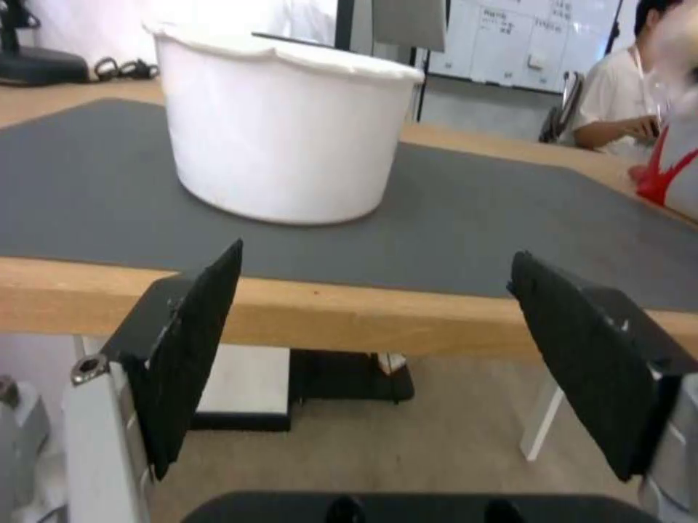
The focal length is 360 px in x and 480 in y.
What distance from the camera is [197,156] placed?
0.881 ft

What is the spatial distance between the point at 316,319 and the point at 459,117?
3191mm

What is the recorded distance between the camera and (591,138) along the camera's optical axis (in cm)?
183.0

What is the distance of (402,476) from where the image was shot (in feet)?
3.505

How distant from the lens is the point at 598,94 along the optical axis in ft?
6.105

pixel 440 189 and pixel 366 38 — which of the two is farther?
pixel 366 38

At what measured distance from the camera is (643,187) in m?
0.560

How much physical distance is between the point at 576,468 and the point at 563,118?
5.017ft

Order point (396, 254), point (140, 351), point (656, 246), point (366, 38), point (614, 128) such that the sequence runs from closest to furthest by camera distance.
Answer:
point (140, 351) → point (396, 254) → point (656, 246) → point (614, 128) → point (366, 38)

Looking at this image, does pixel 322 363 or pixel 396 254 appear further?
pixel 322 363

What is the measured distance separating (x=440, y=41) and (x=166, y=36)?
5.747 feet

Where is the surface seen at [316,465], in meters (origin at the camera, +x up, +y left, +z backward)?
(-0.459, 0.096, -1.058)

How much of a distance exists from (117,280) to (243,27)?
2.186 ft

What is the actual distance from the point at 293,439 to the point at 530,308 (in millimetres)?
1102

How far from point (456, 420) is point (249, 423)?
0.722m

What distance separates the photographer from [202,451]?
3.414ft

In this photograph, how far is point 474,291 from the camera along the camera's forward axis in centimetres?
25.6

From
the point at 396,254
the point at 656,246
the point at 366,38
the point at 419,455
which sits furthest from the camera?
the point at 366,38

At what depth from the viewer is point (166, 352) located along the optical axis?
8.4cm

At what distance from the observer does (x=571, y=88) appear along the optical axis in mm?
2016

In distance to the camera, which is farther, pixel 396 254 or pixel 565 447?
pixel 565 447

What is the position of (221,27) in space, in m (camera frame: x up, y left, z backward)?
(0.373, 0.269, -0.744)

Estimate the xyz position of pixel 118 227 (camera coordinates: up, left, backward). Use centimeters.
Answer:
(1.8, 16.1, -24.6)
